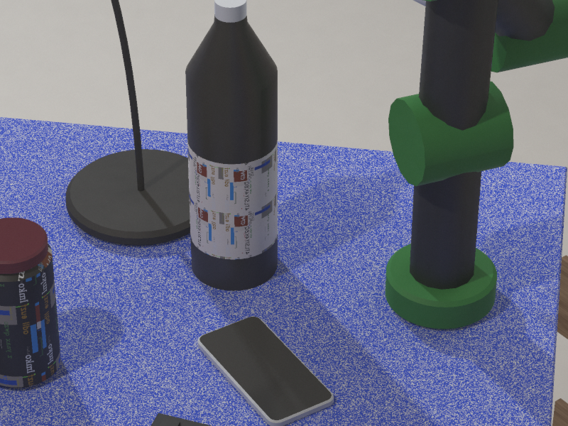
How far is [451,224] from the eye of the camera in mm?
1877

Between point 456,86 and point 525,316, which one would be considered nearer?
point 456,86

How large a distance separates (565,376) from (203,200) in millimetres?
1509

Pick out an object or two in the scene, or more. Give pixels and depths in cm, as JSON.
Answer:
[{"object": "phone", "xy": [265, 371], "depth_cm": 186.4}]

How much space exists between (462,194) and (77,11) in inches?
99.25

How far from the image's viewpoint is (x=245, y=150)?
1878 mm

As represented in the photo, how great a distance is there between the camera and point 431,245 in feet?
6.219

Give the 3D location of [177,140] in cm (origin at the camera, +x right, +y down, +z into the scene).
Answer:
(-11.8, -8.0, 219.3)

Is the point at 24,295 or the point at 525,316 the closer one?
the point at 24,295

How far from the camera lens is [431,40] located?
1767mm

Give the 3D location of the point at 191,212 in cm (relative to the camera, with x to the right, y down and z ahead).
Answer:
(-9.2, 0.0, 195.5)

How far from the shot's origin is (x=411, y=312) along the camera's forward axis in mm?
1924

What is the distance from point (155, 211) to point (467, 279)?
0.345m

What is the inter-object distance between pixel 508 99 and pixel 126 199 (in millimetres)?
2027

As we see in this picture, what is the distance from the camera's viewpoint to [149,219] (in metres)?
2.043

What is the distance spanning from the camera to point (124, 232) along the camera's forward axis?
2.027 meters

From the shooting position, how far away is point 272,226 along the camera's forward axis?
1960 millimetres

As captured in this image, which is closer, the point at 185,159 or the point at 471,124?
the point at 471,124
